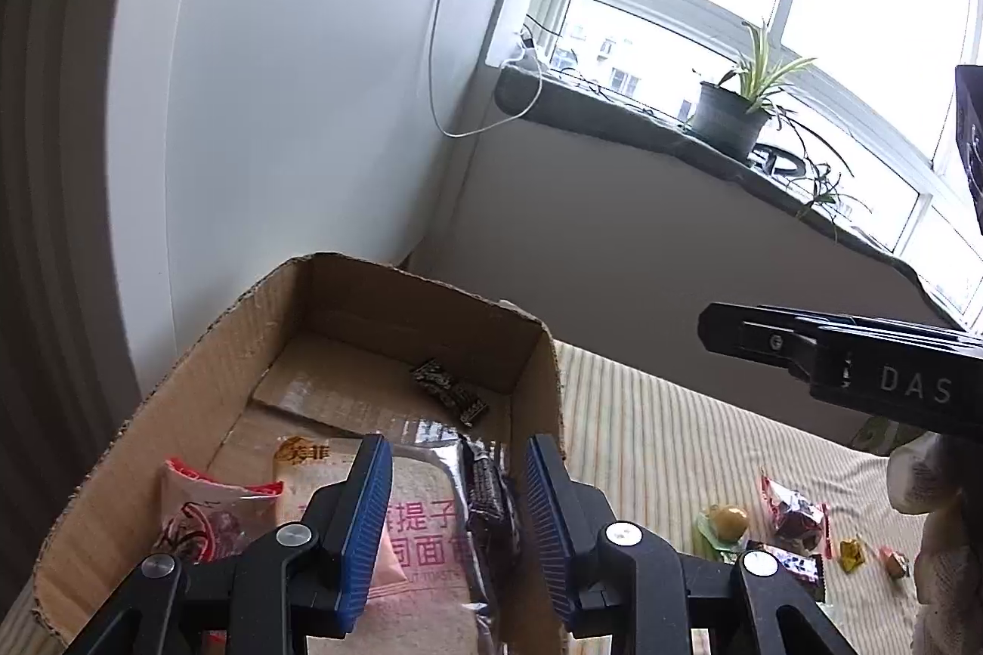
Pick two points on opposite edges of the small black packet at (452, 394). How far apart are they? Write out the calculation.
Actual size ≈ 5.1 cm
Edges: (419, 364), (479, 418)
Apparent size = √((479 - 419)² + (418 - 364)²) = 81 px
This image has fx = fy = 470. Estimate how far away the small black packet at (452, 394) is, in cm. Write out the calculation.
Depth = focal length · actual size / apparent size = 470 · 5.1 / 81 = 29.6 cm
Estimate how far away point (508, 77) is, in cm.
65.8
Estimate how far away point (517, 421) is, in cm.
28.0
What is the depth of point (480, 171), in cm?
74.9
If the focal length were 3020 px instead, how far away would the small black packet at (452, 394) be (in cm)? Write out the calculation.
Depth = focal length · actual size / apparent size = 3020 · 5.1 / 81 = 190.1 cm
